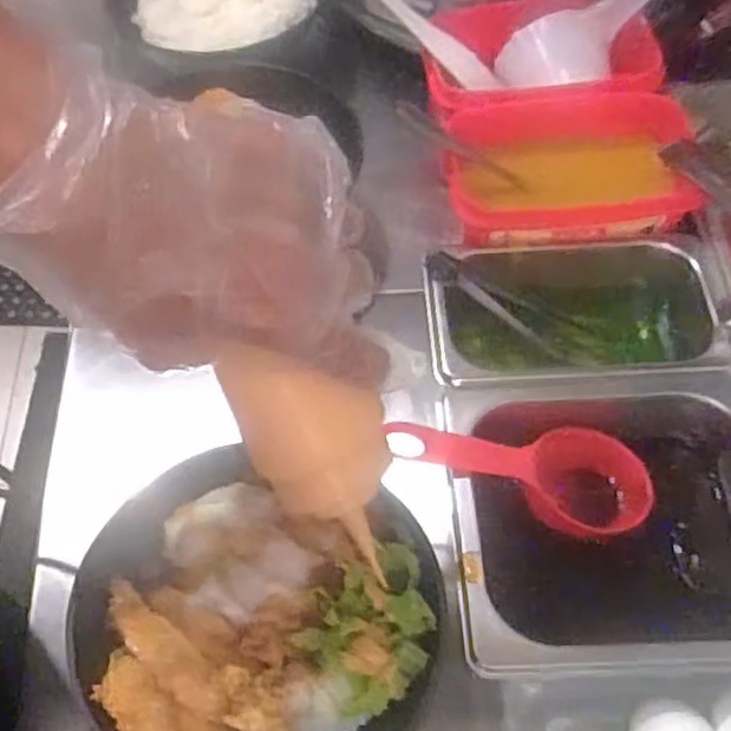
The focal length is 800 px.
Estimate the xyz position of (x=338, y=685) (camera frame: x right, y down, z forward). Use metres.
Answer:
(-0.013, 0.156, 0.379)

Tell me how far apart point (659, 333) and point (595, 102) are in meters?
0.163

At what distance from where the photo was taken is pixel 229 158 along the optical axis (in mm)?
278

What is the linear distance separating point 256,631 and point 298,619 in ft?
0.072

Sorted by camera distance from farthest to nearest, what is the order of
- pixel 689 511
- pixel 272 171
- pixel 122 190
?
pixel 689 511, pixel 272 171, pixel 122 190

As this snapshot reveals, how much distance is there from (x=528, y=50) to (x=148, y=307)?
1.479 ft

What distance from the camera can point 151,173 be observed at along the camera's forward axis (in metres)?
0.254

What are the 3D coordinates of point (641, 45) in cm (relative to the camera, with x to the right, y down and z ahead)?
(19.9, -23.1, 61.9)

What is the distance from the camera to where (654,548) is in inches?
18.35

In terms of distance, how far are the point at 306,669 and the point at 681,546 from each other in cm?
22.4

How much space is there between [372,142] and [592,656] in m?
0.428

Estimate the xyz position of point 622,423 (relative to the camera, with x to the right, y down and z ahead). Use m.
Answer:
(0.147, 0.034, 0.472)

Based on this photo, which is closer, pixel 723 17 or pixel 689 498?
pixel 689 498

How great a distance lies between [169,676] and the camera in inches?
14.82

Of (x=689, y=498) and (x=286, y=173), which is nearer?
(x=286, y=173)

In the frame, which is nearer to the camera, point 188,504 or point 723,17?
point 188,504

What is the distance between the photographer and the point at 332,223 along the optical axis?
294 millimetres

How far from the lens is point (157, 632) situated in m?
0.380

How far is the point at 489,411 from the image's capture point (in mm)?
465

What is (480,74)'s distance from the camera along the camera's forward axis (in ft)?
2.074

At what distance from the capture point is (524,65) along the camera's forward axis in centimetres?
63.2

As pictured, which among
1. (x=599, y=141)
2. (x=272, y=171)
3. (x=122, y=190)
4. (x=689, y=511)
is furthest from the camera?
(x=599, y=141)

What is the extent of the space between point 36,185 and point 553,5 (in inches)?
19.50
